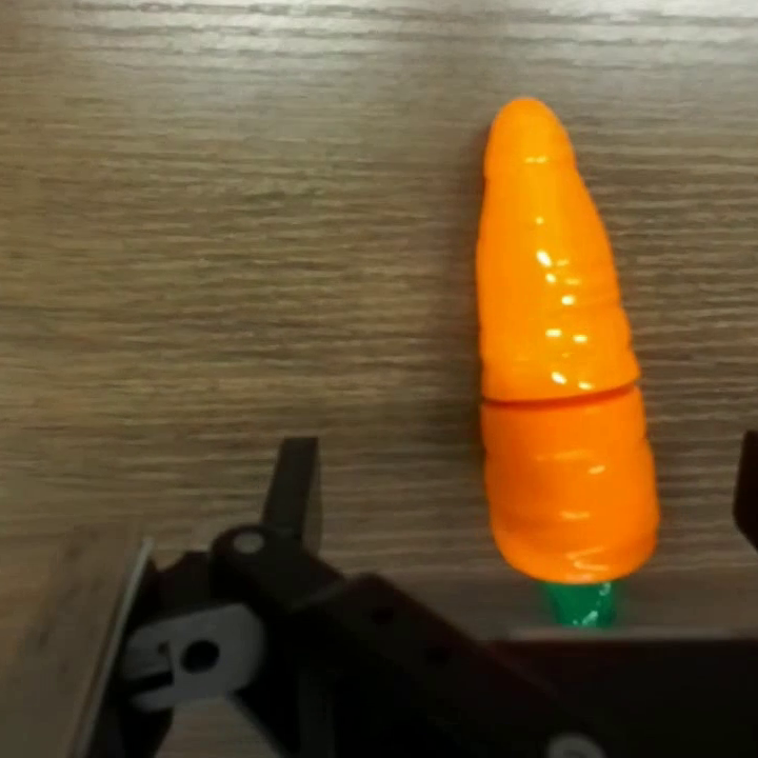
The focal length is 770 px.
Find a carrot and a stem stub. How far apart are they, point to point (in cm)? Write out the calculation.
Carrot: at (558, 317), depth ≈ 14.7 cm
Stem stub: at (583, 603), depth ≈ 15.7 cm
Difference in the image plane ≈ 5.8 cm
Depth difference = 15.7 - 14.7 = 1.0 cm
Total distance = √(difference in the image plane² + depth difference²) = √(5.8² + 1.0²) = 5.9 cm
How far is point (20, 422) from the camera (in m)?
0.18
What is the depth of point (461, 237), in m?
0.18
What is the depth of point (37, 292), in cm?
17.7
